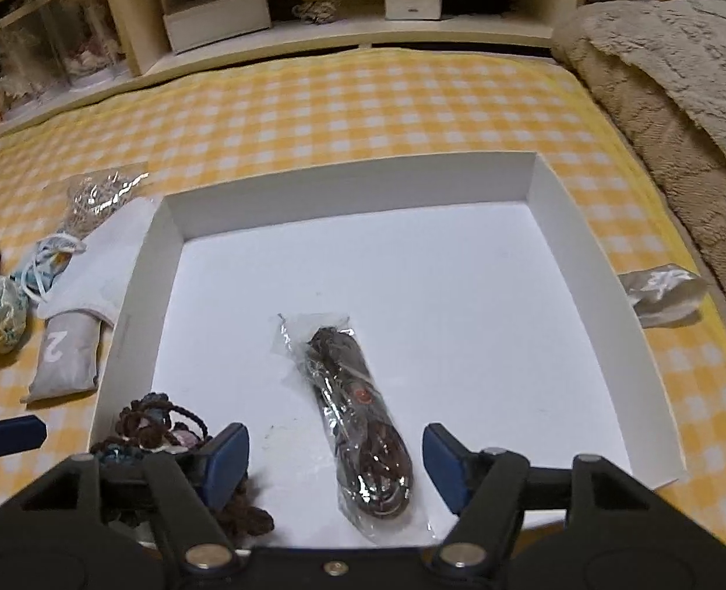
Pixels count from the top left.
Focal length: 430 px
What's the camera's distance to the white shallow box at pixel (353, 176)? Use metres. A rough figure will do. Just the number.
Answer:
0.34
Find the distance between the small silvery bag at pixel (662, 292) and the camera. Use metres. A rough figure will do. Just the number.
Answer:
0.28
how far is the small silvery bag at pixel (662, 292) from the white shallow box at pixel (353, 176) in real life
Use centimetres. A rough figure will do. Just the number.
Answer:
26
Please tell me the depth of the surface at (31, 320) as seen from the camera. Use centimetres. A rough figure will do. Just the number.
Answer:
32
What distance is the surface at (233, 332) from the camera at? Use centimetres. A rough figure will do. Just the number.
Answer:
29
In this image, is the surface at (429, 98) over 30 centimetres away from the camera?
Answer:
yes
